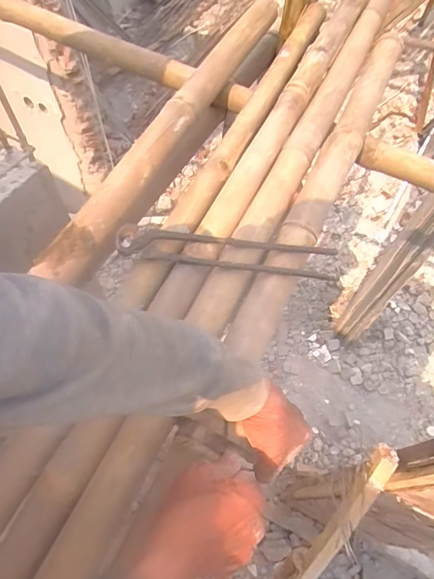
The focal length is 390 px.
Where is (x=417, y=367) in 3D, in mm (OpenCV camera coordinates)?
(1243, 484, 2450)

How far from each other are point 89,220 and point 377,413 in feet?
7.36

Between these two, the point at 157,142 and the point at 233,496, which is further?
the point at 157,142

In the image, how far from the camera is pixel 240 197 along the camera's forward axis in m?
0.60

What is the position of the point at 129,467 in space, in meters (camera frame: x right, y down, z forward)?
(-0.098, 0.200, 0.444)

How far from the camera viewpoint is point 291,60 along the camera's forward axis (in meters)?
0.76

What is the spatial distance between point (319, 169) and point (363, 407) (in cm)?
204.5

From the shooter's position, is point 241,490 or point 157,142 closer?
point 241,490

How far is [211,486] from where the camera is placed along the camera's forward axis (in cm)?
35.6

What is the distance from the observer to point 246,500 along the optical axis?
35.2 cm

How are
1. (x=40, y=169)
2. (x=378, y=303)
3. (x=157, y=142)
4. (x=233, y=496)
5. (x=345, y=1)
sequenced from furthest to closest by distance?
1. (x=378, y=303)
2. (x=345, y=1)
3. (x=40, y=169)
4. (x=157, y=142)
5. (x=233, y=496)

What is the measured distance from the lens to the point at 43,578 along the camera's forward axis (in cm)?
39.7

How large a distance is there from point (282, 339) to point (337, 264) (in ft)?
2.42

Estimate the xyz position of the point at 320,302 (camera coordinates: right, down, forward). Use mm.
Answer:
(713, 92, 2719)

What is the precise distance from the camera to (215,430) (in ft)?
1.50

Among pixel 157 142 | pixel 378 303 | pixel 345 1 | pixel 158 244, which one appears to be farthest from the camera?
pixel 378 303

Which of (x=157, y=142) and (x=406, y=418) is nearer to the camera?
(x=157, y=142)

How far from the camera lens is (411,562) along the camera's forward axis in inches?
73.63

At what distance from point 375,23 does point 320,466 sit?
6.903ft

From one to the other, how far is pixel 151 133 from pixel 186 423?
0.47 meters

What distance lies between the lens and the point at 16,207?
0.71 meters

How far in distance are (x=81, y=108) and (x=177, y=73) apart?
1372 mm

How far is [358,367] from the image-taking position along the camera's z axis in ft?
8.07
